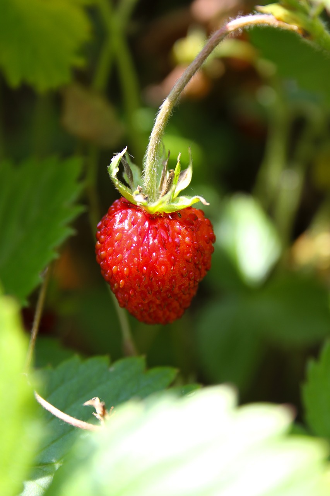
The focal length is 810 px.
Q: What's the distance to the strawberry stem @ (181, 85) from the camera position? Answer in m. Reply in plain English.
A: The strawberry stem @ (181, 85) sits 0.093 m from the camera.
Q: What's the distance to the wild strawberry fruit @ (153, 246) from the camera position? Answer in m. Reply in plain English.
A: The wild strawberry fruit @ (153, 246) sits 0.096 m from the camera.
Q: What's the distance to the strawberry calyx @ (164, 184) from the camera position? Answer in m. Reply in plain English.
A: The strawberry calyx @ (164, 184) sits 0.099 m from the camera.
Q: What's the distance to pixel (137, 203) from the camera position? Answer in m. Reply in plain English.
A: Pixel (137, 203) sits 0.098 m from the camera.
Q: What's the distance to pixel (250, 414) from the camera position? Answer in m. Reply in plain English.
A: Pixel (250, 414) sits 0.075 m from the camera.
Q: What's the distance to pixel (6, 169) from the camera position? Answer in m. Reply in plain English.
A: Pixel (6, 169) sits 0.129 m from the camera.
